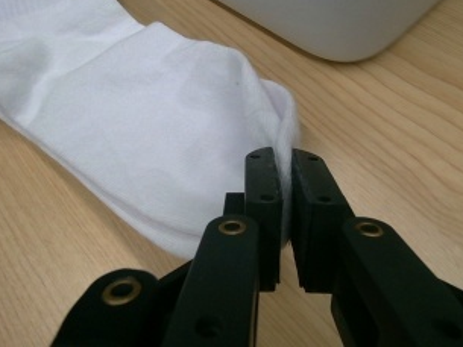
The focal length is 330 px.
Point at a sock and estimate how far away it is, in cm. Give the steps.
Pixel: (144, 103)
Edge pixels: (61, 163), (165, 25)
Apparent span = √((165 − 61)² + (163 − 25)²) = 173 px
Actual span ≈ 8.4 cm
Distance = focal length × actual span ÷ apparent span = 330 × 8.4 ÷ 173 = 16.0 cm
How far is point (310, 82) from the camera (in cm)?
16.7
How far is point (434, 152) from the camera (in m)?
0.14
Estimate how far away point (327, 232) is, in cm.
7.4
